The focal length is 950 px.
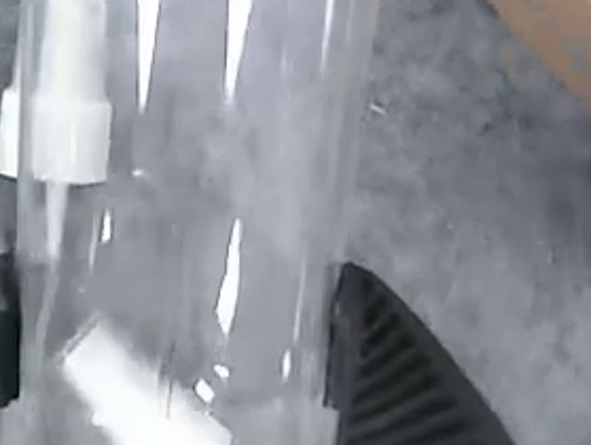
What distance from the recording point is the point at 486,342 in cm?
22.0

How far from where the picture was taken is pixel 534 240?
218 millimetres

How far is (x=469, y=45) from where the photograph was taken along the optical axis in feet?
0.70

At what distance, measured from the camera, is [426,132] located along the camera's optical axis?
215 mm

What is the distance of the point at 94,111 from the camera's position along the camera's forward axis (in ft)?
0.44

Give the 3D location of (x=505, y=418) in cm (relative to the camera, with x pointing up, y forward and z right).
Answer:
(-4.3, 22.1, 4.6)

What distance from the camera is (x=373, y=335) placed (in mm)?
121

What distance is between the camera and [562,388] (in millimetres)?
221

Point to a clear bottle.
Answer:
(187,117)

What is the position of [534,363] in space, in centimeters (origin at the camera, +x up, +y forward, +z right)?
(-3.1, 22.0, 5.2)

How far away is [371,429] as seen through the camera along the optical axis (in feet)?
0.34
